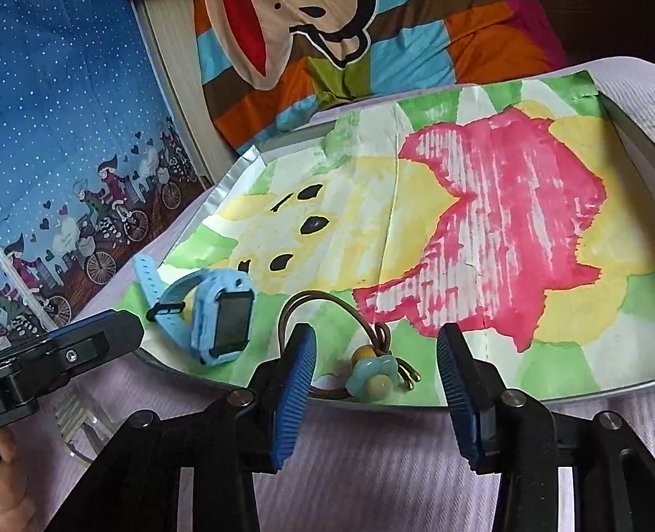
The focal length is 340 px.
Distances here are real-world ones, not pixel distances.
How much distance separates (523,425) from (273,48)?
1.296 m

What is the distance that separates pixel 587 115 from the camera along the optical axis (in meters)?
0.192

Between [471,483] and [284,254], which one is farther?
[284,254]

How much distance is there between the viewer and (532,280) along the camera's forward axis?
154 millimetres

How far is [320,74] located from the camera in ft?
3.426

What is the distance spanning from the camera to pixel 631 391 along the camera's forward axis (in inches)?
3.63

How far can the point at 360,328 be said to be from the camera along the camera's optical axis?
0.181 meters

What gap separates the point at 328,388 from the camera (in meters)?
0.163

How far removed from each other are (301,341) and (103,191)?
95.3 centimetres

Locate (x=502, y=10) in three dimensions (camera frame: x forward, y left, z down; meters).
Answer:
(0.811, -0.569, -0.873)

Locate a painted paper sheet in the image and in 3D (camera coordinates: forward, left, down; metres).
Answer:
[481,216], at (0.199, -0.097, -0.031)

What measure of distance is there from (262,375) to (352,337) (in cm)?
9.0

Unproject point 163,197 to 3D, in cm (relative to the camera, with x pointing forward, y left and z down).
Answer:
(101.3, 54.0, -21.3)

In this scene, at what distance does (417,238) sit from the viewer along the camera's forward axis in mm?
208

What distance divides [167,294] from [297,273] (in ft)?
0.289

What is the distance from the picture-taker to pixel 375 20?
100.2 centimetres

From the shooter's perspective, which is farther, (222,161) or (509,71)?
(222,161)

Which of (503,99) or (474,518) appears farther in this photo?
(503,99)
